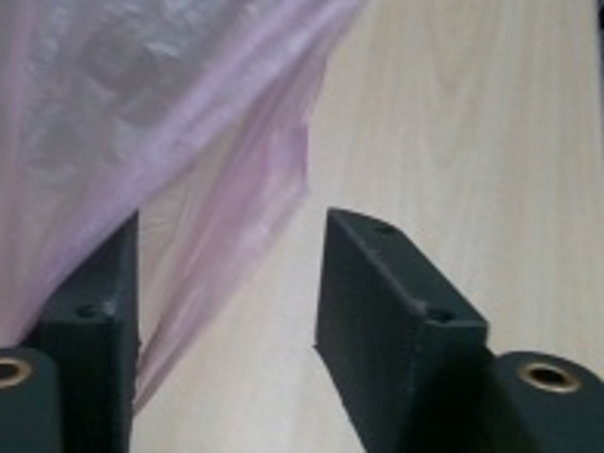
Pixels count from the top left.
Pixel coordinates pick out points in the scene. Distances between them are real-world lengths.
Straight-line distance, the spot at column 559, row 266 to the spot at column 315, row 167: 9.7 cm.
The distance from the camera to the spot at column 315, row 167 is 26.5 cm.
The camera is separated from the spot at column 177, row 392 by 20.5 cm.
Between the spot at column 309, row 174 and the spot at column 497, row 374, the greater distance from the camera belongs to the spot at column 309, row 174.
